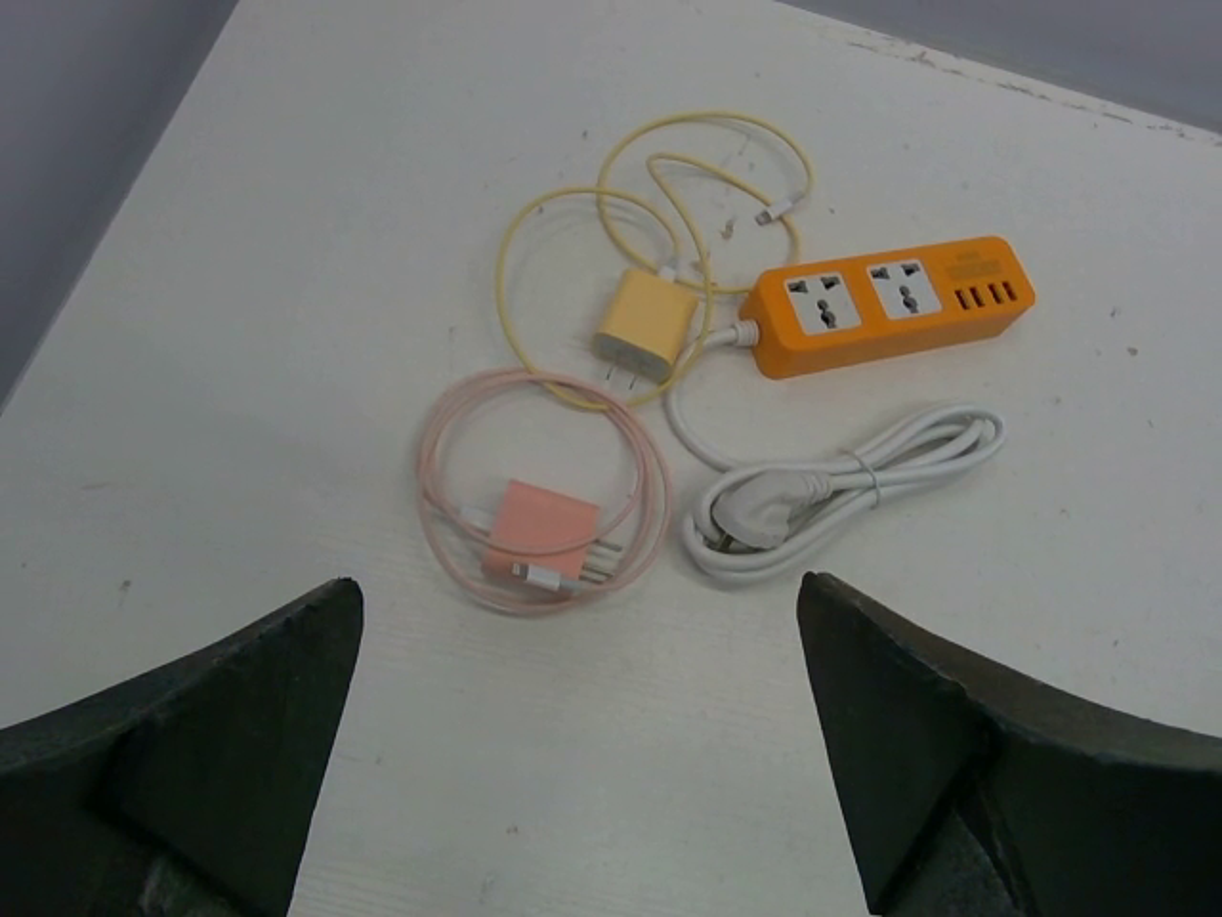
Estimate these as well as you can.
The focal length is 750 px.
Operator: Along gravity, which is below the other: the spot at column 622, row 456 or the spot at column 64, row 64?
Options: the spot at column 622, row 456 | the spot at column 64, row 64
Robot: the spot at column 622, row 456
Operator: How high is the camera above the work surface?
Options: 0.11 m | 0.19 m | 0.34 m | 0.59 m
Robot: 0.34 m
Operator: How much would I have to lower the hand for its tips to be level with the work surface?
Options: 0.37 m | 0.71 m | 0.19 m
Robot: 0.19 m
